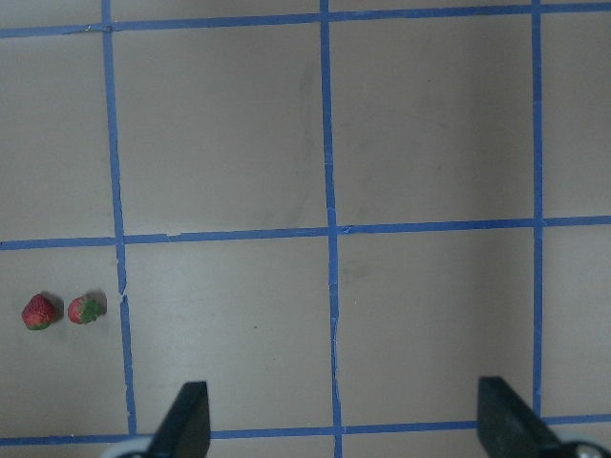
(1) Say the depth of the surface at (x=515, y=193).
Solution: 50.6cm
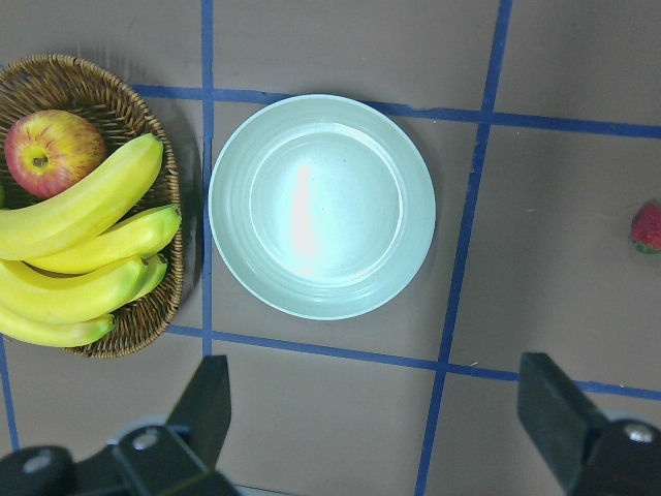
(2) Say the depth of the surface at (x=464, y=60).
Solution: 38.7cm
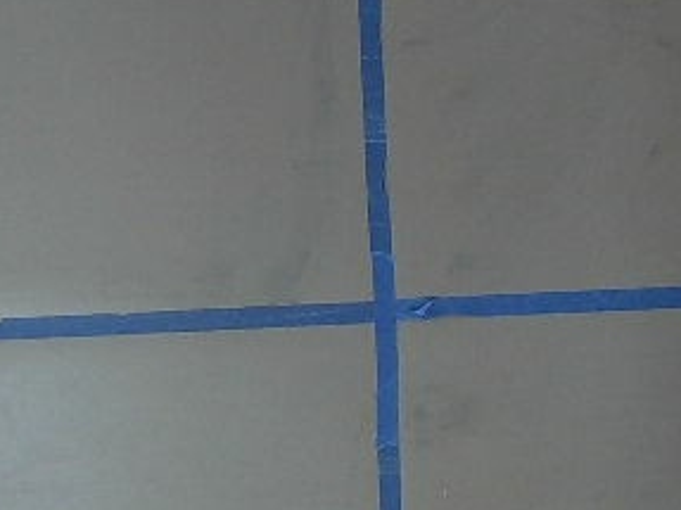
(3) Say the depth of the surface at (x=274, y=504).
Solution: 50.2cm
